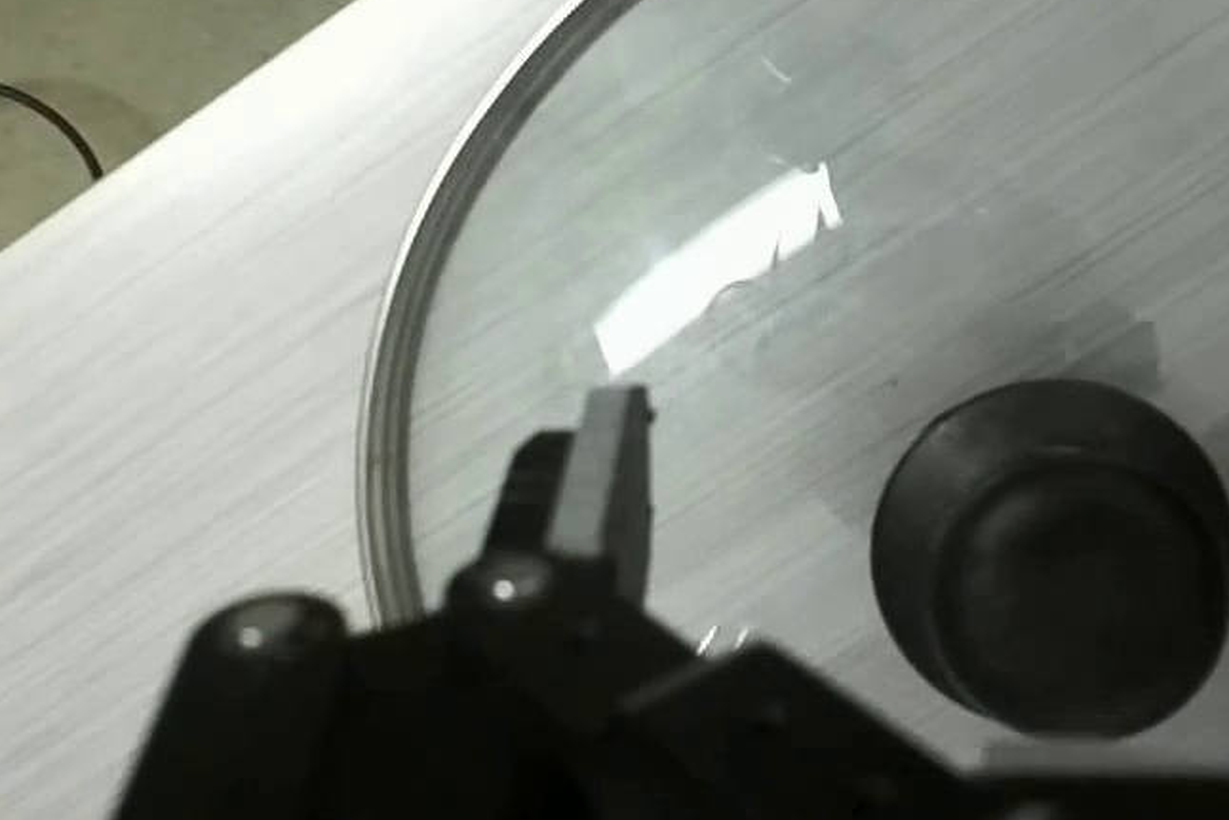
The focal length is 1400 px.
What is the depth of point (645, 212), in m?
0.260
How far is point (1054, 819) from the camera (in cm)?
8.2
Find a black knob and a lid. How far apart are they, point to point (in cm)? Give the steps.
Black knob: at (1053, 529), depth ≈ 21.1 cm
Lid: at (1060, 155), depth ≈ 25.6 cm
Difference across the image ≈ 6.2 cm
Depth difference = 25.6 − 21.1 = 4.5 cm
Distance = √(difference across the image² + depth difference²) = √(6.2² + 4.5²) = 7.7 cm
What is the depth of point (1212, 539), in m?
0.213
